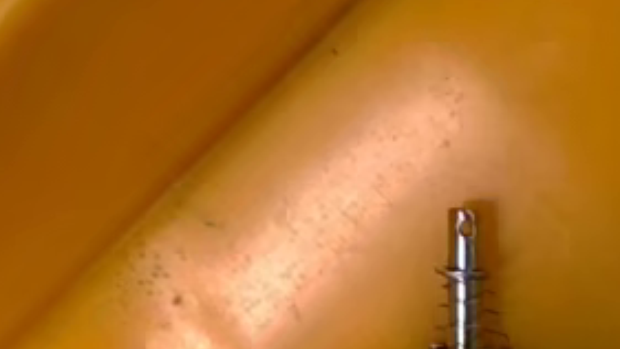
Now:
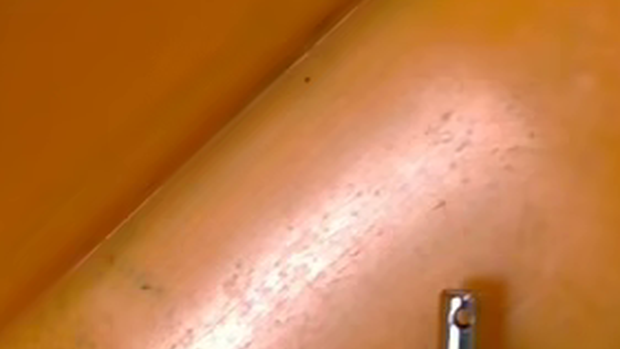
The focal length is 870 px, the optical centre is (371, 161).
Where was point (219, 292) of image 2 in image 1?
[271, 224]
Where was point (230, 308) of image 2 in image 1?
[280, 236]
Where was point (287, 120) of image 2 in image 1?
[320, 84]
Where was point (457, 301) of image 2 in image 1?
[462, 216]
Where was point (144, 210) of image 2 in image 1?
[205, 163]
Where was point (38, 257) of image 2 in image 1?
[125, 202]
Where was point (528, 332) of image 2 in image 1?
[516, 238]
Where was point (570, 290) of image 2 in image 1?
[547, 204]
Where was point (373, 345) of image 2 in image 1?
[397, 257]
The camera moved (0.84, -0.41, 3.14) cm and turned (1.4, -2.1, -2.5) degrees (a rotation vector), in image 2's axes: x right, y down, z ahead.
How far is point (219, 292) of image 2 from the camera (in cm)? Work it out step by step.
In image 1: (271, 224)
Lens distortion: small
Without the rotation = (271, 224) rotated by (-1.4, 2.1, 2.5) degrees = (300, 241)
Disparity in x = 300 - 219 = 81 px
Pixels from centre = 300 - 371 = -71 px
Depth = (focal length * move right - pixels from centre * move ahead) / disparity = (870 * 0.84 - (-71) * 3.14) / 81 = (730.8 - (-222.94)) / 81 = 953.74 / 81 = 11.8 cm
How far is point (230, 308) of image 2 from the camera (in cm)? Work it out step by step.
In image 1: (280, 236)
Lens distortion: small
Without the rotation = (280, 236) rotated by (-1.4, 2.1, 2.5) degrees = (308, 254)
Disparity in x = 308 - 230 = 78 px
Pixels from centre = 308 - 371 = -63 px
Depth = (focal length * move right - pixels from centre * move ahead) / disparity = (870 * 0.84 - (-63) * 3.14) / 78 = (730.8 - (-197.82)) / 78 = 928.62 / 78 = 11.9 cm
